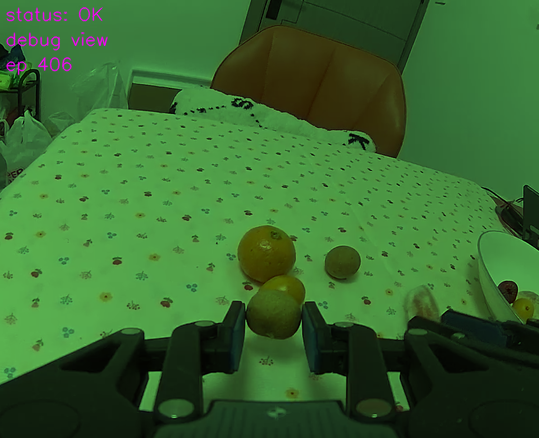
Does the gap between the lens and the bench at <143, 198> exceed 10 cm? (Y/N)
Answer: Y
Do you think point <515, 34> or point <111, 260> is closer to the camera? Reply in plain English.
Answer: Point <111, 260> is closer to the camera.
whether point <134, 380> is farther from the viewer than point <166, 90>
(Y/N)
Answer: N
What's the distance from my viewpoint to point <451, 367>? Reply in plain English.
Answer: Around 7.9 cm.
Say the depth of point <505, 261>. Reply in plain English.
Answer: The depth is 32.0 cm.
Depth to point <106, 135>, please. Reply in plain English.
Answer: Its depth is about 34.8 cm.
